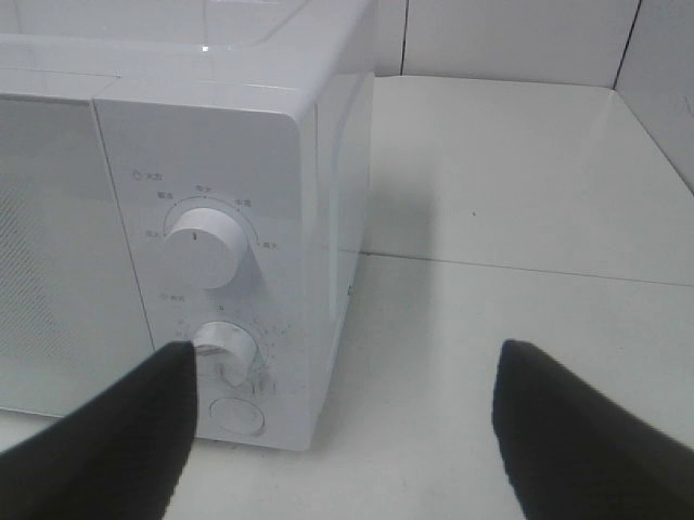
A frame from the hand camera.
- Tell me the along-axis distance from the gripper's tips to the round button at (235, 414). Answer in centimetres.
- 18.5 cm more.
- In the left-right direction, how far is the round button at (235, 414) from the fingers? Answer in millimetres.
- About 67 mm left.
